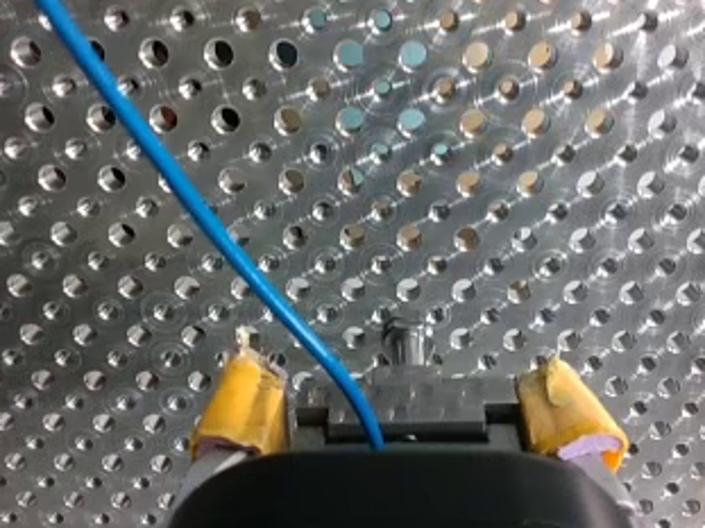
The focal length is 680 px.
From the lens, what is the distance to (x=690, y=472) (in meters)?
0.27

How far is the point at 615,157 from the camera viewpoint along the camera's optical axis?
22.2 centimetres

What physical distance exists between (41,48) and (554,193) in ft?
0.56

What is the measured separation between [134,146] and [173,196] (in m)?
0.02

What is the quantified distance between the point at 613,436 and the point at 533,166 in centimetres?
13.0

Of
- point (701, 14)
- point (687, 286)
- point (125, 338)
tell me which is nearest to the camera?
point (701, 14)

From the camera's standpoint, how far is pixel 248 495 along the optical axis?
0.268 ft

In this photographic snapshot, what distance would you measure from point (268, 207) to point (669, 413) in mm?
174

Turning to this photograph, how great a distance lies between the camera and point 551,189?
0.23 meters

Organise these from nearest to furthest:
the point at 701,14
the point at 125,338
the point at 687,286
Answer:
the point at 701,14, the point at 687,286, the point at 125,338

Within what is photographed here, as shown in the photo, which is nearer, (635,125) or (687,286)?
(635,125)

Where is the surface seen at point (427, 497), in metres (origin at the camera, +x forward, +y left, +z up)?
(0.079, -0.009, -0.027)

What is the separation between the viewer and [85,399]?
27.5 centimetres

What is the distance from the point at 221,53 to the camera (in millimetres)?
221

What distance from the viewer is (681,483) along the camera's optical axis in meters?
0.28

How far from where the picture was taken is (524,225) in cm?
23.4

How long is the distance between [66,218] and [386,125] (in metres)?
0.12

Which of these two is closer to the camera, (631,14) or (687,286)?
(631,14)

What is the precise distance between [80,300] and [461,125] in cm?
15.1

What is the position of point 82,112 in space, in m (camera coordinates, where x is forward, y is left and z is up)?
(0.228, 0.087, 0.049)

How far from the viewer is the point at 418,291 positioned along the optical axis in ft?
0.81

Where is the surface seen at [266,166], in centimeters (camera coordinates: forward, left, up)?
(23.1, 2.9, 3.3)

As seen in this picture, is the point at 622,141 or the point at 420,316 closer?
the point at 622,141
